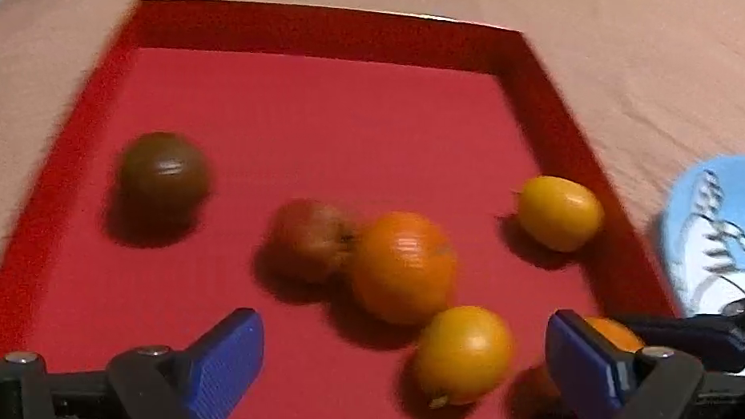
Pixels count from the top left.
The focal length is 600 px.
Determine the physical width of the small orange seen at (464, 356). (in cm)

3.6 centimeters

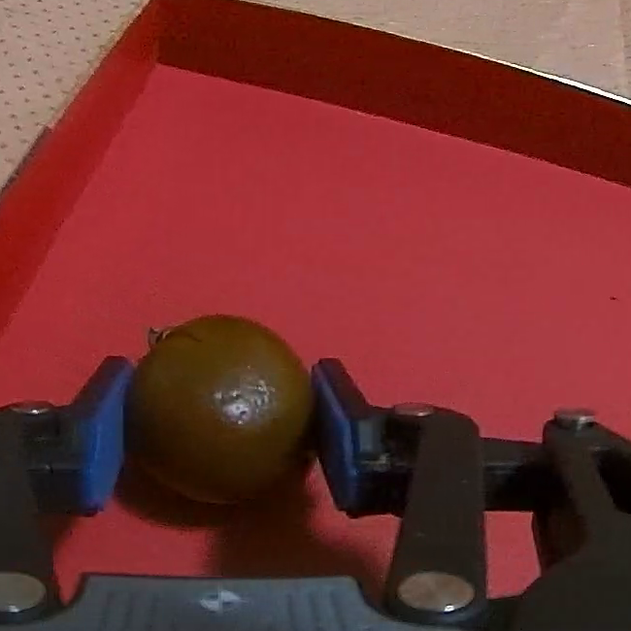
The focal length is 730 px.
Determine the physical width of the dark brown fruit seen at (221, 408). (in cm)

3.4 centimeters

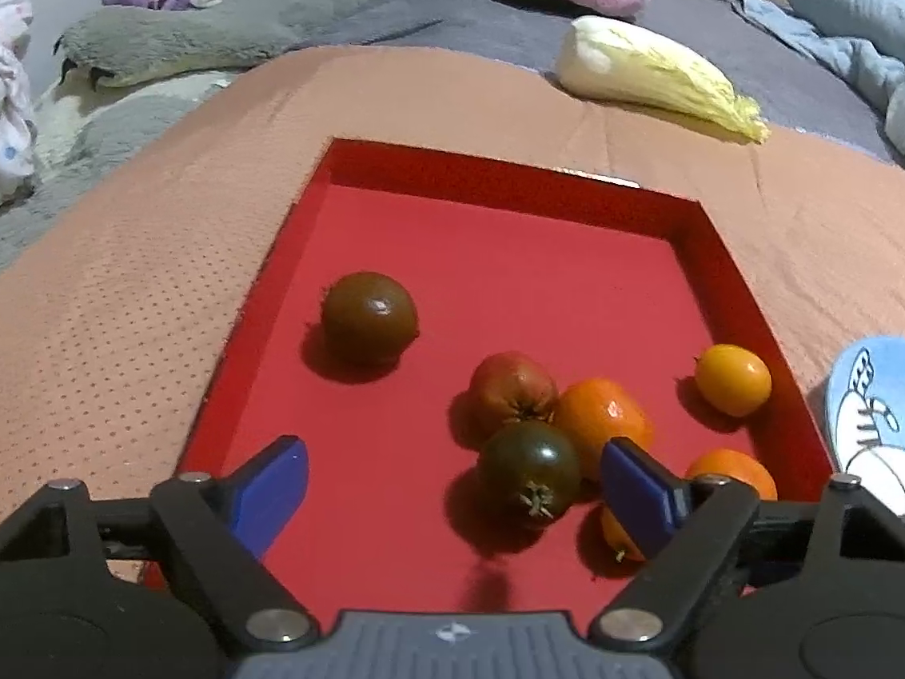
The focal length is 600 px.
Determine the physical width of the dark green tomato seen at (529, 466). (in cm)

3.5 centimeters

